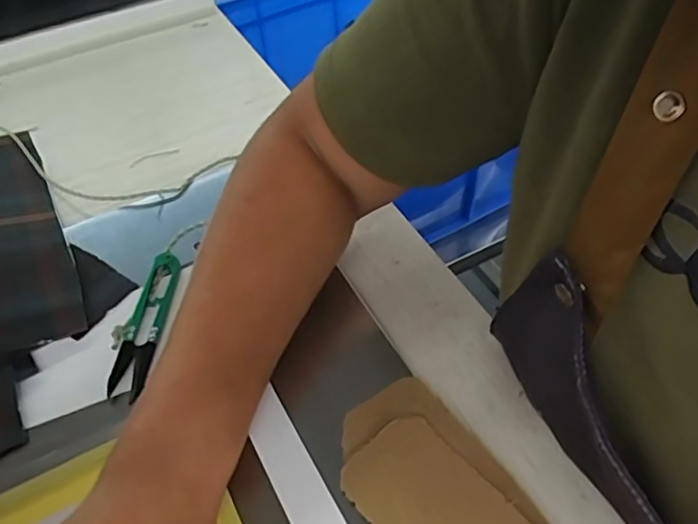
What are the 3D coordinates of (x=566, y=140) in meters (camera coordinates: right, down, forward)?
(0.090, -0.050, 0.247)

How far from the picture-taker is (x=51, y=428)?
0.346m

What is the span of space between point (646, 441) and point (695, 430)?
0.066ft

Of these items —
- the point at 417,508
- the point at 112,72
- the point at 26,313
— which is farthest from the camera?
the point at 112,72

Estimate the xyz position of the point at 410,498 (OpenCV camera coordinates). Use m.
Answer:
(0.031, 0.118, 0.298)

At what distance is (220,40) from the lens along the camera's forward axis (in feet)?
2.200

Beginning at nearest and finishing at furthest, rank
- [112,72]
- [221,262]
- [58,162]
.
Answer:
[221,262]
[58,162]
[112,72]

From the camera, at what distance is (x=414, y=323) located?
38.8 centimetres

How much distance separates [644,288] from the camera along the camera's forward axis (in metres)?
0.231

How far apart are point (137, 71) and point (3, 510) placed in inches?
17.84

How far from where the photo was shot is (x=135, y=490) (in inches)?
10.40

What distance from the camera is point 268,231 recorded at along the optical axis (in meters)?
0.334

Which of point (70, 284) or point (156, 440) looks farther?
point (70, 284)

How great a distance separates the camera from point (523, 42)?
0.826ft

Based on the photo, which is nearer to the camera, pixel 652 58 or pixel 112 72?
pixel 652 58

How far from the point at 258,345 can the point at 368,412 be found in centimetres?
7.4

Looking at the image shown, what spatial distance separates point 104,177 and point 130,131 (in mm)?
86

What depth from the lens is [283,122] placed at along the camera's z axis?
0.367 metres

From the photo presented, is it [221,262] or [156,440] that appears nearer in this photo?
[156,440]

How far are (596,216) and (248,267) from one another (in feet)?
0.585

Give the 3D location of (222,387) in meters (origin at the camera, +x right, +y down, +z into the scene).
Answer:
(-0.063, 0.063, 0.300)

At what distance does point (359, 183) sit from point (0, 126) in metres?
0.402

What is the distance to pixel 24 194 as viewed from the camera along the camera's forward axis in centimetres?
48.7
